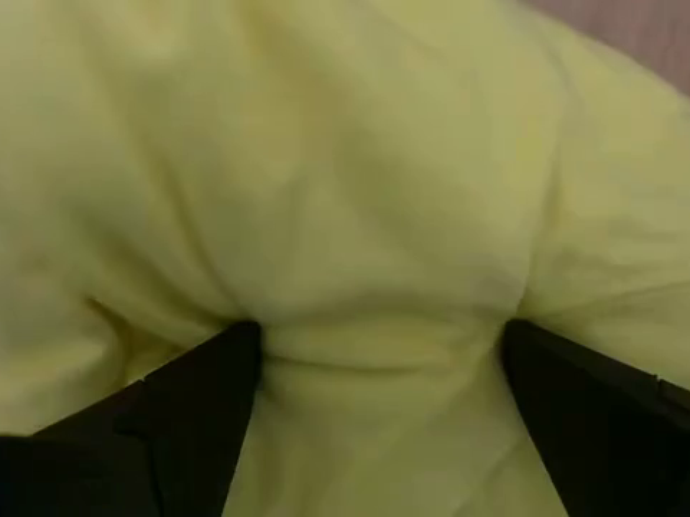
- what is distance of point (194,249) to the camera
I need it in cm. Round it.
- 10 centimeters.
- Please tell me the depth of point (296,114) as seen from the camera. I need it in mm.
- 100 millimeters.
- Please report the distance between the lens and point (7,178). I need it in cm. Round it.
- 9 centimeters.
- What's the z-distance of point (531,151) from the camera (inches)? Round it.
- 4 inches.
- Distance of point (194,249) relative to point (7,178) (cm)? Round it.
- 4 centimeters.
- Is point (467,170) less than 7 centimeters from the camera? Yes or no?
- No.
